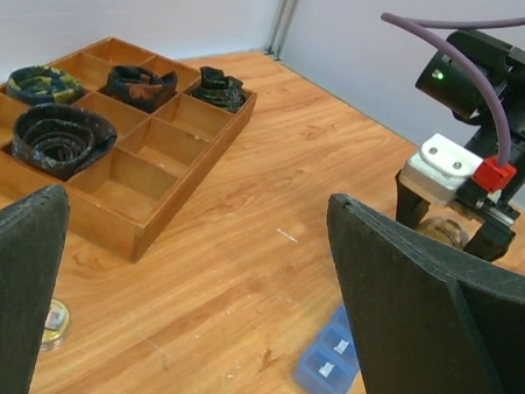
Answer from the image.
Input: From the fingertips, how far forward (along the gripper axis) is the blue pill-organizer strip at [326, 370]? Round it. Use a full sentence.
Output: The fingertips would draw level with the blue pill-organizer strip at [326, 370] after a forward move of 1 cm.
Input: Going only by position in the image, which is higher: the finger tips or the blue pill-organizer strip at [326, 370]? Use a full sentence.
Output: The finger tips are higher in the image.
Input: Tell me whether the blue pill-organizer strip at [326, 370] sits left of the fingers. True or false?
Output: False.
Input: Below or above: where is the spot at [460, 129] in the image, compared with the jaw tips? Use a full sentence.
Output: In the image, the spot at [460, 129] is above the jaw tips.
